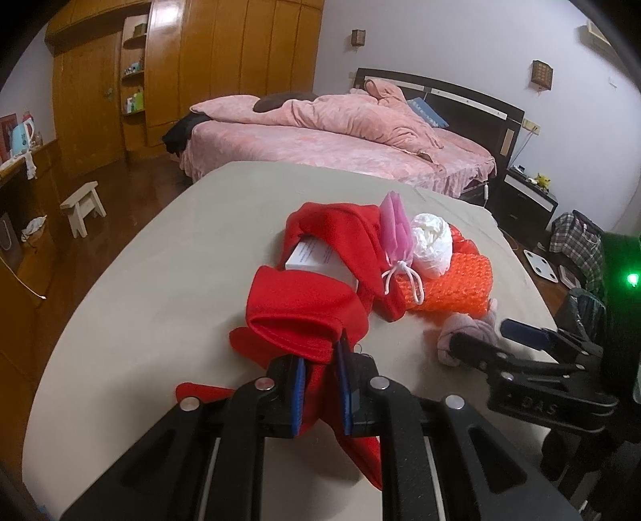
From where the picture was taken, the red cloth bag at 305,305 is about 0.103 metres away.
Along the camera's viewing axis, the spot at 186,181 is 1.614 metres out.
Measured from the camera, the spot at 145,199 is 1.382 metres away.
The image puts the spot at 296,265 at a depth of 0.191 metres.
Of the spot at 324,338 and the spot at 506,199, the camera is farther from the spot at 506,199.
